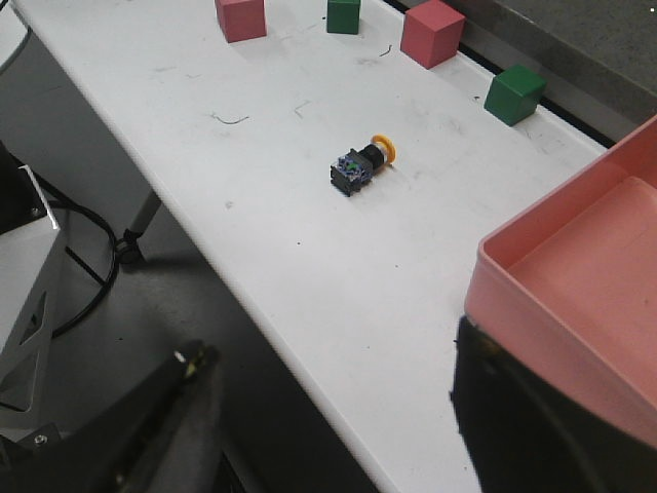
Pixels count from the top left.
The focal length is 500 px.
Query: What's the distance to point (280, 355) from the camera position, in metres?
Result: about 0.475 metres
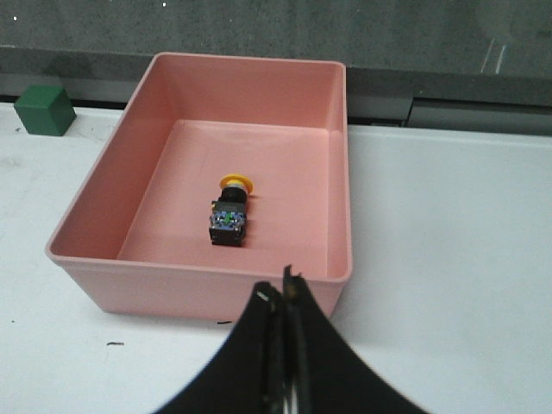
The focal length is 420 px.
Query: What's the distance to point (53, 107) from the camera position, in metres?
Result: about 0.554 metres
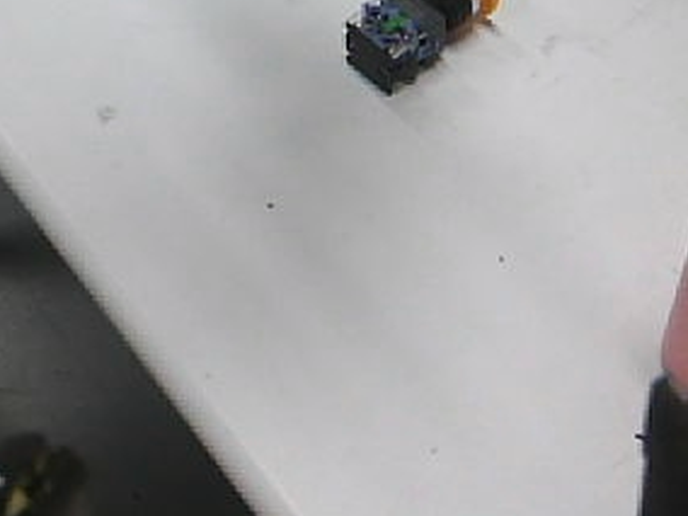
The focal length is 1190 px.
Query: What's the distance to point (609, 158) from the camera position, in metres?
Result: about 0.560 metres
